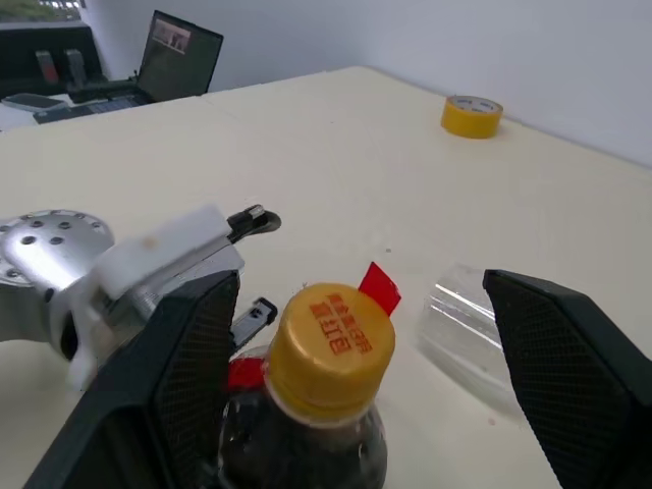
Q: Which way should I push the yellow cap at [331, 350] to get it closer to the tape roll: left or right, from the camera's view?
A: right
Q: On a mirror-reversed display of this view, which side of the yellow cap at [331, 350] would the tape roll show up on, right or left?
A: left
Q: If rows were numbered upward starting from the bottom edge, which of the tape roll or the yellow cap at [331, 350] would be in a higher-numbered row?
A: the tape roll
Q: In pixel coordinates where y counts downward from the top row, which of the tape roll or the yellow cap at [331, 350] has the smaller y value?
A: the tape roll
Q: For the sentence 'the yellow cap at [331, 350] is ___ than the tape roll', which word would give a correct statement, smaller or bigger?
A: smaller
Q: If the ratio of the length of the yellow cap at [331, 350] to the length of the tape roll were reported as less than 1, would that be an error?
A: no
